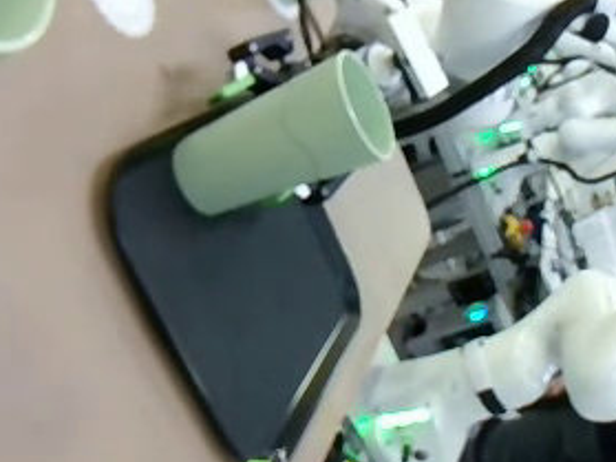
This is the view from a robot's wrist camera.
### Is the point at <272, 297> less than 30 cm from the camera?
No

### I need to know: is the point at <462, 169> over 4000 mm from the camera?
No

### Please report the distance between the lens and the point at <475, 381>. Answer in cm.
Approximately 107.8 cm.

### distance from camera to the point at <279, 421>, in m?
The camera is 0.646 m from the point at <279, 421>.

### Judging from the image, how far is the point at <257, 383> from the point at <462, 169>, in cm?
roughly 190.5 cm

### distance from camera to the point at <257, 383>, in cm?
63.7 cm or so.

